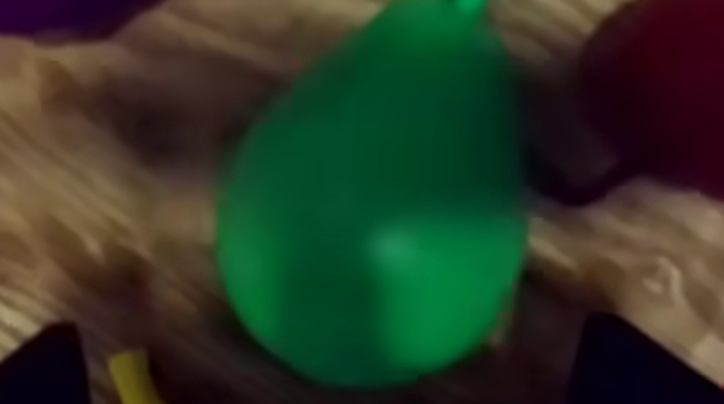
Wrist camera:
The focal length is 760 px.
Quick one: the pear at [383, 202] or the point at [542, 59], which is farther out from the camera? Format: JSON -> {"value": "point at [542, 59]"}
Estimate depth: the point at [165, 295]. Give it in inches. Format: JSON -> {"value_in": 8.2}
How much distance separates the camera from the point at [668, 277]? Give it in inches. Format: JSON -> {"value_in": 7.6}
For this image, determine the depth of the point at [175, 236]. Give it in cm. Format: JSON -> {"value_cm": 20.6}
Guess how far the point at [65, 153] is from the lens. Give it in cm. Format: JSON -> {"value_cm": 20.4}
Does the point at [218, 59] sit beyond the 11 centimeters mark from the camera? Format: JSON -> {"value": true}
